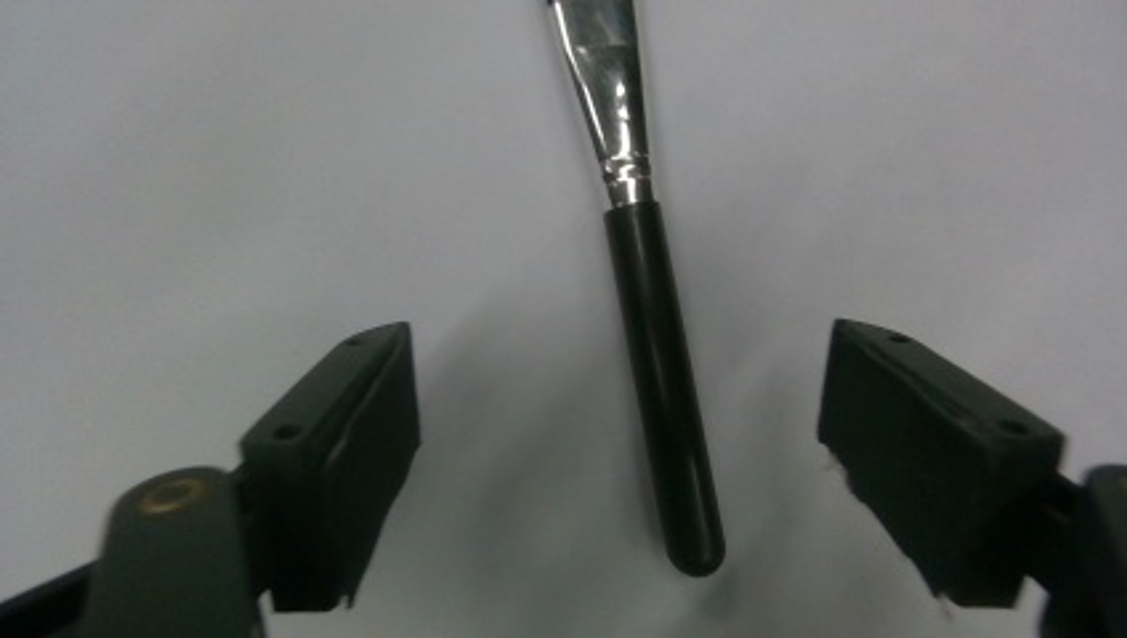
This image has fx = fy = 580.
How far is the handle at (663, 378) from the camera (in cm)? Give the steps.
Real size: about 7.4 cm
Endpoints: (631, 207), (700, 575)
Size in the image = sqrt((700 - 631)^2 + (575 - 207)^2) = 374 px
Depth = focal length * real size / size in the image = 580 * 7.4 / 374 = 11.5 cm
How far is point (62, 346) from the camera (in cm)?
12.0
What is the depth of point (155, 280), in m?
0.121
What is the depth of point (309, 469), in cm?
6.2
